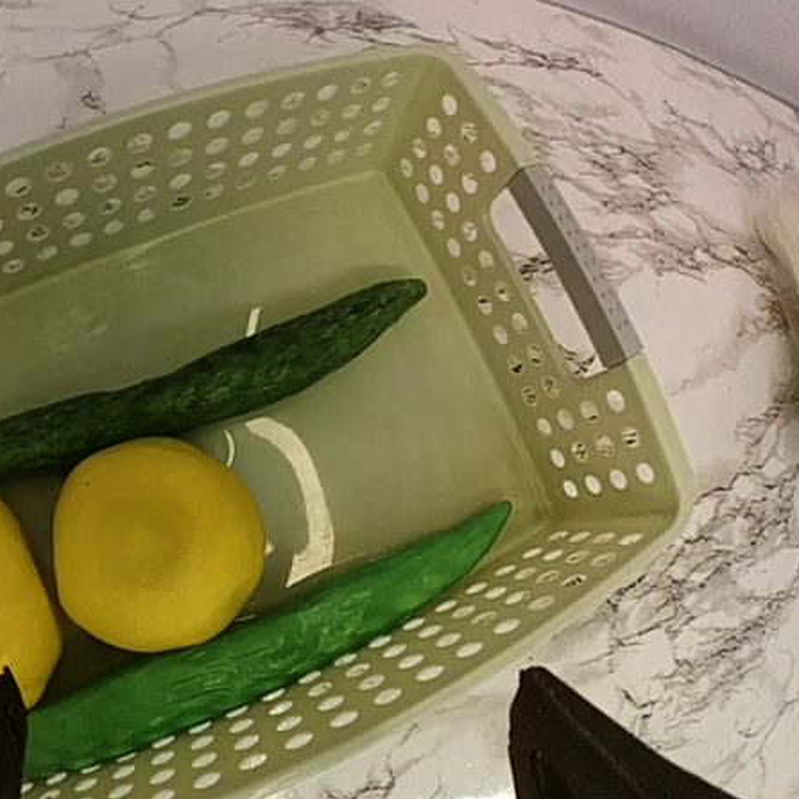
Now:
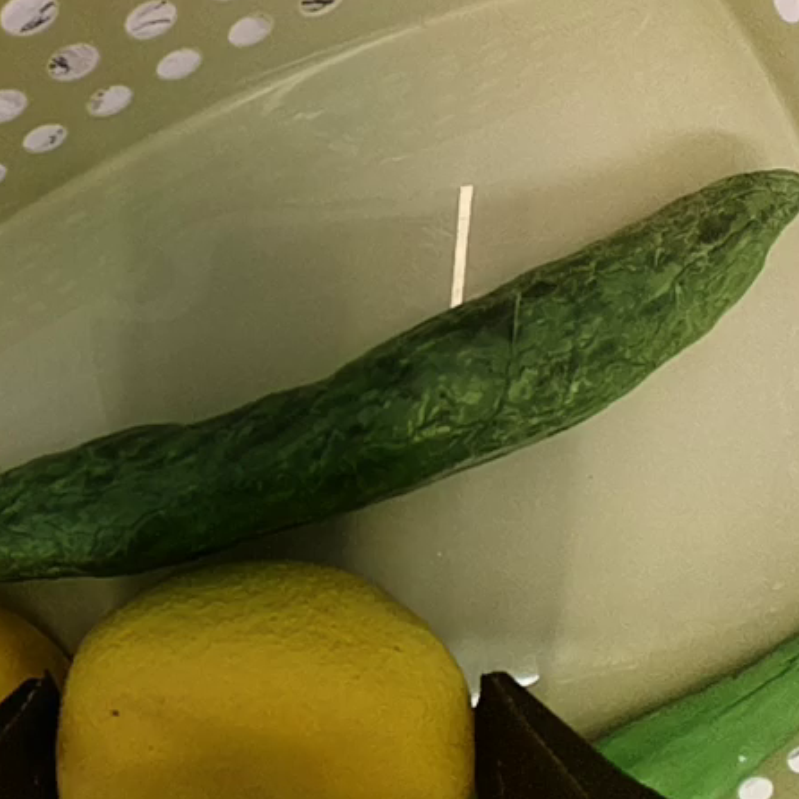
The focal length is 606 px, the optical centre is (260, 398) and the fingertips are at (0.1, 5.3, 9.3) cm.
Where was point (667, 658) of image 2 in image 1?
[380, 530]
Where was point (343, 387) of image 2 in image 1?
[182, 372]
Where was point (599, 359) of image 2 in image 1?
[295, 362]
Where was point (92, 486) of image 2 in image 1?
[66, 415]
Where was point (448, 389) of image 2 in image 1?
[228, 372]
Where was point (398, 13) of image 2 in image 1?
[216, 209]
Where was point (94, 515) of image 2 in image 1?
[67, 428]
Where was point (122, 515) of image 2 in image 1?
[82, 426]
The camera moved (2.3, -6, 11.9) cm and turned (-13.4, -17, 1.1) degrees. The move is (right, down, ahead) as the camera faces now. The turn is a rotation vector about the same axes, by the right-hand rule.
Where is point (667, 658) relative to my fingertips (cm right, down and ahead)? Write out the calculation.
Match in image 1: (380, 530)
Lens distortion: too large to triangulate
Depth by eye: about 10.8 cm
Right of the camera: about 9.3 cm
Down from the camera: about 5.9 cm
Offset = (right, down, depth) - fingertips = (9.3, 5.9, 10.8) - (0.1, 5.3, 9.3) = (9.2, 0.6, 1.5) cm
Between the fingers? no
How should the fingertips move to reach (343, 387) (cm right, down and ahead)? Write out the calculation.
Match in image 1: (182, 372)
Lens distortion: small
Corrected for the turn = (182, 372) rotated by (13.4, 17, -1.1) degrees = (363, 224)
Disparity in y = 224 - 387 = -163 px
Pixels from centre = 224 - 398 = -174 px
Depth = (focal length * move down - pixels from centre * move ahead) / disparity = (606 * (-6) - (-174) * 11.9) / (-163) = (-3636 - (-2070.6)) / (-163) = -1565.4 / (-163) = 9.6 cm
Right of the camera = (x - centre x) * depth / focal length = (343 - 260) * 9.6 / 606 = 1.3 cm
Down from the camera = (y - centre y) * depth / focal length = (387 - 398) * 9.6 / 606 = -0.2 cm
Offset = (right, down, depth) - fingertips = (1.3, -0.2, 9.6) - (0.1, 5.3, 9.3) = (1.2, -5.5, 0.3) cm
Between the fingers? no
